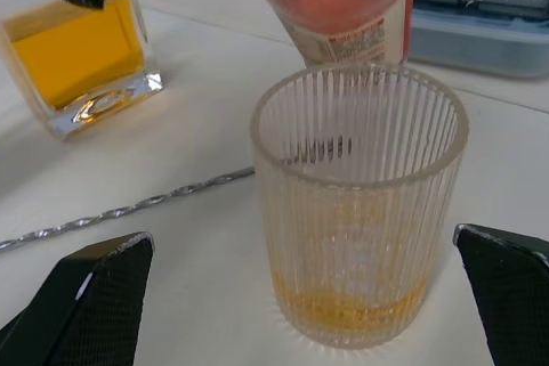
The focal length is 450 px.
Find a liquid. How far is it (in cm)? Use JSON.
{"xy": [72, 48], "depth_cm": 28.5}
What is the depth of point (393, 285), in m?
0.152
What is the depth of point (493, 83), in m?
0.305
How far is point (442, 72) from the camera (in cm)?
31.7
